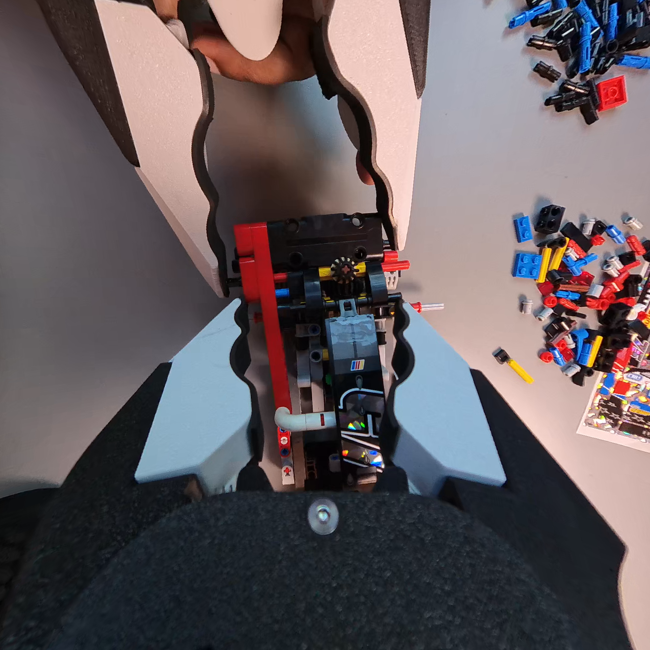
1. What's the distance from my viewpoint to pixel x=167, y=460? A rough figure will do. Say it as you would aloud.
six centimetres
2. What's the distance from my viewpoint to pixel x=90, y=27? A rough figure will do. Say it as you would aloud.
eight centimetres
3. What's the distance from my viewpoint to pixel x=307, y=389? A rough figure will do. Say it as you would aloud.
seventeen centimetres
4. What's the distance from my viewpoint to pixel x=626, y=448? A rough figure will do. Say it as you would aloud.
twenty-one centimetres
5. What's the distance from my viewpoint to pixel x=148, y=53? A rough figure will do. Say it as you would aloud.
eight centimetres
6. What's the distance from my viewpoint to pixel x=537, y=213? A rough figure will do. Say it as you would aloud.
nineteen centimetres
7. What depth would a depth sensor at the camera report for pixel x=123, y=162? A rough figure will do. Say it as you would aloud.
seventeen centimetres
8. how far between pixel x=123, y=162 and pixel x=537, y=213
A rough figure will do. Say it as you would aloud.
twenty-seven centimetres
